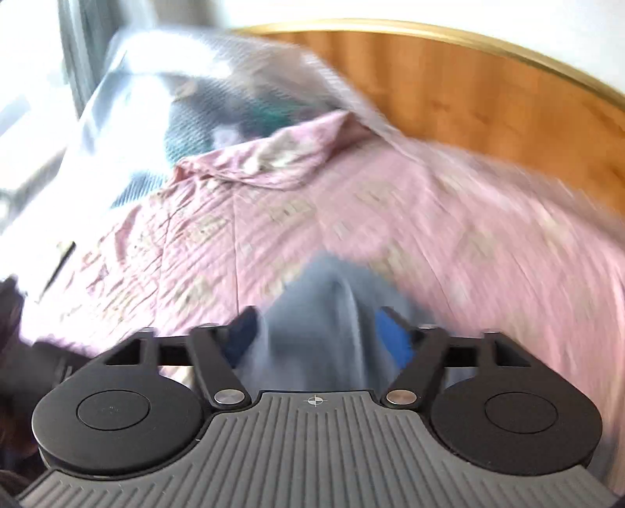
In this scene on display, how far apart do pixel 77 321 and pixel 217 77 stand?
556 mm

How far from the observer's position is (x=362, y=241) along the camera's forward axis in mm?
384

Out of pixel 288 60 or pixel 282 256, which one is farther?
pixel 288 60

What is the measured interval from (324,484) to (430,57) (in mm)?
491

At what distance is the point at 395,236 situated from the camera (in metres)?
0.38

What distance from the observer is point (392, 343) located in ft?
0.33

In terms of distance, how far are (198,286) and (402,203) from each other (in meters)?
0.31

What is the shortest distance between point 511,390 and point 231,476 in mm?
63

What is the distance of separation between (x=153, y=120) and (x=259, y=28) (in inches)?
12.85

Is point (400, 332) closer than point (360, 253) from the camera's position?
Yes

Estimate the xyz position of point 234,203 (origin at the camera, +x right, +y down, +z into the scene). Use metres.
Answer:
(-0.133, -0.068, 0.467)

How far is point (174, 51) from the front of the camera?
0.54 meters

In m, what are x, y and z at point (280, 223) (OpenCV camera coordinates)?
(-0.052, -0.032, 0.423)

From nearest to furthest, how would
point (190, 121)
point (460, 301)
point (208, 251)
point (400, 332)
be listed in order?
1. point (400, 332)
2. point (460, 301)
3. point (208, 251)
4. point (190, 121)

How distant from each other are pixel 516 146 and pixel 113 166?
2.789ft

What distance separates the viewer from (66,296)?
387 mm

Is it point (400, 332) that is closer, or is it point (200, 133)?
point (400, 332)

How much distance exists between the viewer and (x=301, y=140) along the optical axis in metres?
0.49

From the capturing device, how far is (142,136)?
594mm

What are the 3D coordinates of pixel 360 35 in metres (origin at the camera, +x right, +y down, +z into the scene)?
(0.075, -0.358, 0.409)

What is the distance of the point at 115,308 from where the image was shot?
35.8cm

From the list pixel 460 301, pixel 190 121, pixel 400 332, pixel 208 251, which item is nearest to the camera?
pixel 400 332

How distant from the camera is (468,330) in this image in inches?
11.17
